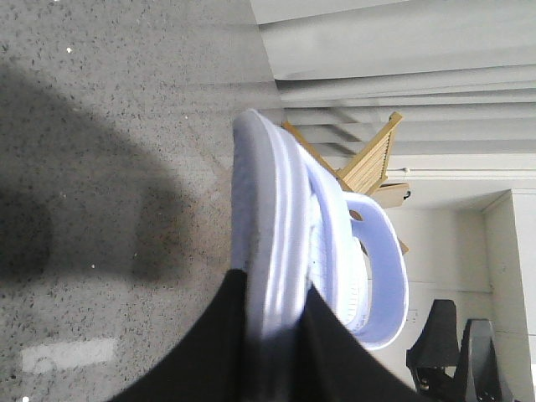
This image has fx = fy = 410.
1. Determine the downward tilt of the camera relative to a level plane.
12°.
